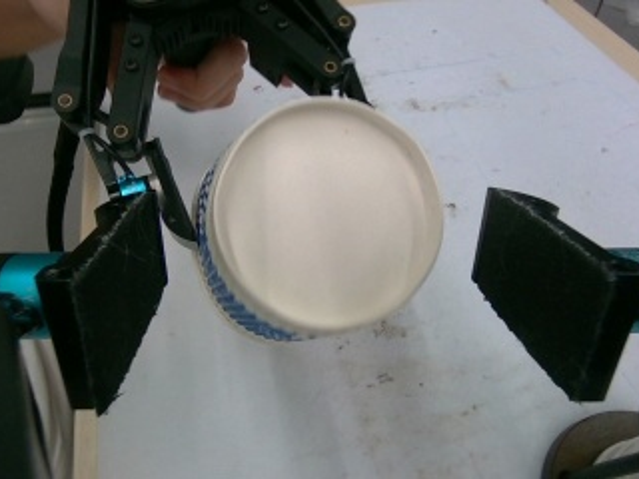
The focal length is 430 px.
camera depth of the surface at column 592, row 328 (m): 0.08
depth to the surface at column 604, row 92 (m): 0.43
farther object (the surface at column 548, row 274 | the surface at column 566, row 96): surface at column 566, row 96
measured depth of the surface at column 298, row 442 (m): 0.23
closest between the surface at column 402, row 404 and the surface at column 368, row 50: surface at column 402, row 404
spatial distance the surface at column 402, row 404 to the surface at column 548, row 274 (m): 0.18
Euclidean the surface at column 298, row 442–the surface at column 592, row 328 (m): 0.19
